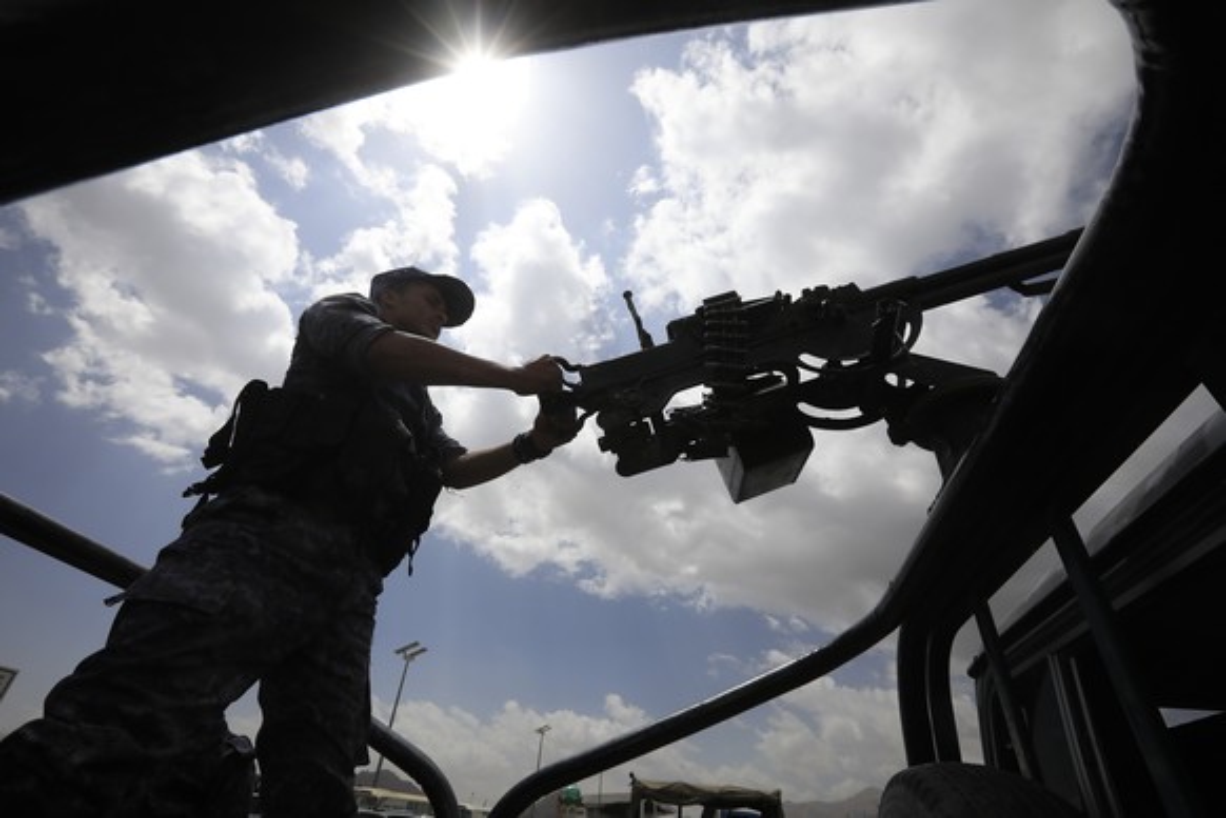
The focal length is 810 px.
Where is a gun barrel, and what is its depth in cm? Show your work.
Position in the image: (980, 275)
Opposite edges: (860, 300), (1079, 239)
Apparent size = √((1079 − 860)² + (300 − 239)²) = 227 px
Real size ≈ 61.4 cm
Depth = focal length × real size / apparent size = 810 × 61.4 / 227 = 219.1 cm
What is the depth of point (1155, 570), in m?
0.988
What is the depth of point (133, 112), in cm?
52.9
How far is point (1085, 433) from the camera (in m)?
0.926
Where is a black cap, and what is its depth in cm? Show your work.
Position in the image: (445, 289)
Opposite edges: (378, 275), (475, 304)
Apparent size = √((475 − 378)² + (304 − 275)²) = 101 px
Real size ≈ 25.0 cm
Depth = focal length × real size / apparent size = 810 × 25.0 / 101 = 200.5 cm
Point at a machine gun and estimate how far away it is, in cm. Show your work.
Position in the image: (799, 374)
Opposite edges: (563, 407), (1052, 285)
Apparent size = √((1052 − 563)² + (407 − 285)²) = 504 px
Real size ≈ 123.3 cm
Depth = focal length × real size / apparent size = 810 × 123.3 / 504 = 198.2 cm
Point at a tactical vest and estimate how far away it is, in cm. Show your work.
Position in the image: (329, 462)
Opposite edges: (224, 424), (432, 502)
Apparent size = √((432 − 224)² + (502 − 424)²) = 222 px
Real size ≈ 41.4 cm
Depth = focal length × real size / apparent size = 810 × 41.4 / 222 = 151.1 cm
